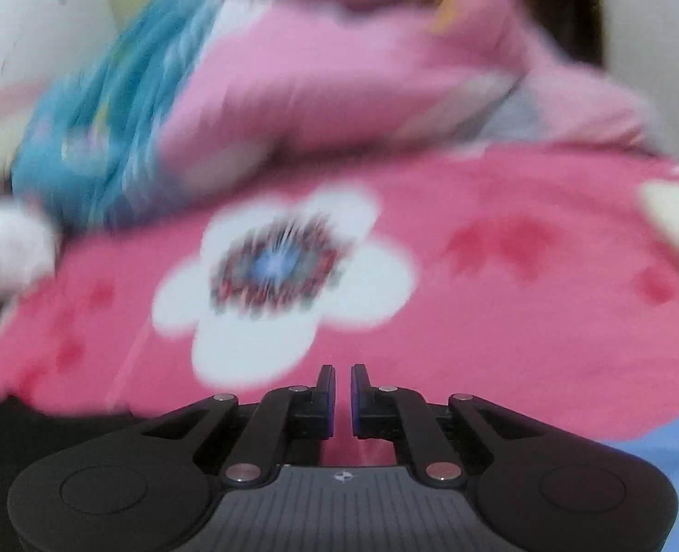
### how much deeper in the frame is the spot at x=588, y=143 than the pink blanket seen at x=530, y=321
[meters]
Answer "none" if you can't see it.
0.161 m

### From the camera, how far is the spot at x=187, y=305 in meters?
0.291 m

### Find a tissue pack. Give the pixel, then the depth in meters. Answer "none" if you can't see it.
none

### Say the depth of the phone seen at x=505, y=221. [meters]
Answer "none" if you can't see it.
none

